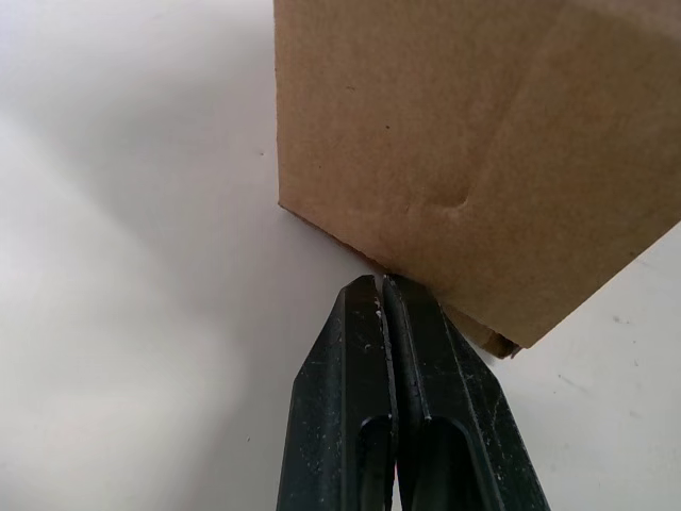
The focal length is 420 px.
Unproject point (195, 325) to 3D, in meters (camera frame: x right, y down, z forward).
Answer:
(-0.032, 0.016, 0.092)

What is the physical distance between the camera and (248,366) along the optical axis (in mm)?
89

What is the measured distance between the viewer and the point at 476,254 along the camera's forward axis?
7.6 cm

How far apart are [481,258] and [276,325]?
0.05 m

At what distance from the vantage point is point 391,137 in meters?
0.07

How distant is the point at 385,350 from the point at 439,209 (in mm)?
26

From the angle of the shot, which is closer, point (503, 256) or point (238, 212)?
point (503, 256)

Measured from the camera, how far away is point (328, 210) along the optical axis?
3.68 inches

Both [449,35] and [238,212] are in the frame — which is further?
[238,212]

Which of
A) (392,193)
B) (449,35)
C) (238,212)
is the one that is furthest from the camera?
(238,212)

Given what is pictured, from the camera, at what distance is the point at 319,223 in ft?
0.32

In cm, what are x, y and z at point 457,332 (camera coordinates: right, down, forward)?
(1.9, 1.3, 7.0)

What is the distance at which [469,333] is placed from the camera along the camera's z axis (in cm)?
9.6

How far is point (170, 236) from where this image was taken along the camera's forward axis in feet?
0.34

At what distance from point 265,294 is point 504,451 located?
6.1 cm

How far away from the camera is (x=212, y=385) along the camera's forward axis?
8.6 cm

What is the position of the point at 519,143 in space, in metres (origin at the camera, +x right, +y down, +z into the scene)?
(0.025, -0.016, 0.058)

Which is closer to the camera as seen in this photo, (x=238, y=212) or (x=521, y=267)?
(x=521, y=267)

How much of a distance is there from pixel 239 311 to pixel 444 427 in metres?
0.06

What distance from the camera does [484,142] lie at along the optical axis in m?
0.06

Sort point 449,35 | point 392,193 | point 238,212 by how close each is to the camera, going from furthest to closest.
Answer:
point 238,212
point 392,193
point 449,35

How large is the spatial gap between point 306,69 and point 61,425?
8.1 cm

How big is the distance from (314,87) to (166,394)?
66 millimetres
